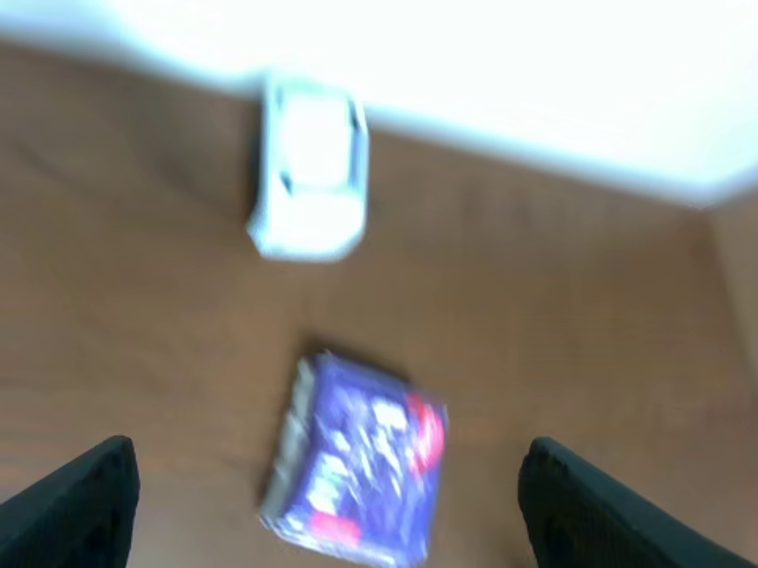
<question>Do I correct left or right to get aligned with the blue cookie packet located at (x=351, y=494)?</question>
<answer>Right.</answer>
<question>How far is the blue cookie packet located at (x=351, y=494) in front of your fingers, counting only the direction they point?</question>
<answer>7.5 in.</answer>
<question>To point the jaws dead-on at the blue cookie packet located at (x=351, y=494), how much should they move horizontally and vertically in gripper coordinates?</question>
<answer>Right: 0.7 in; down: 8.8 in.</answer>
